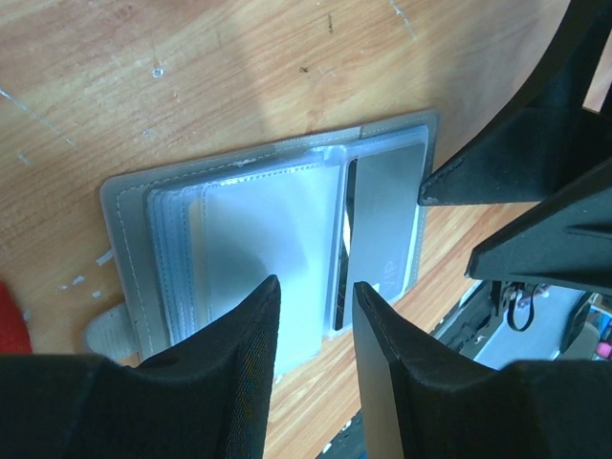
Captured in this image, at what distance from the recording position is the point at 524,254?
0.152 m

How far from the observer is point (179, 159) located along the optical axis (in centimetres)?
12.7

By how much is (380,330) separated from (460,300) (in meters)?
0.263

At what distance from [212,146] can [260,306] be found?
0.177 feet

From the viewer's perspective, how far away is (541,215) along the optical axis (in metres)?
0.146

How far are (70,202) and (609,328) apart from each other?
4834 mm

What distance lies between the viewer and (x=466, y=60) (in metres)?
0.207

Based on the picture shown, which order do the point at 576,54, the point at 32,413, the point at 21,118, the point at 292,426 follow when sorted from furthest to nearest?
the point at 292,426 > the point at 576,54 > the point at 21,118 > the point at 32,413

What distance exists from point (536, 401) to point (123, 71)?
11.4 centimetres

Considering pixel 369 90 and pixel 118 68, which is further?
pixel 369 90

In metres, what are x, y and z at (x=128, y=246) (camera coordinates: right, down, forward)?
(-0.053, 0.005, 0.124)

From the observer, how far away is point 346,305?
0.204 meters

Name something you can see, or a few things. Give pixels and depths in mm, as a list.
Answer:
- greyish credit card [383, 229]: 202 mm

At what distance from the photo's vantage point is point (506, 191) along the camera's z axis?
210 millimetres

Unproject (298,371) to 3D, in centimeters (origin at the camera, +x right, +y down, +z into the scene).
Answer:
(-0.4, 7.4, 21.5)

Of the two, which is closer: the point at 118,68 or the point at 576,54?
the point at 118,68

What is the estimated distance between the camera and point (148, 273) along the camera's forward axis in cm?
13.1

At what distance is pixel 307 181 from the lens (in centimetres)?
15.6
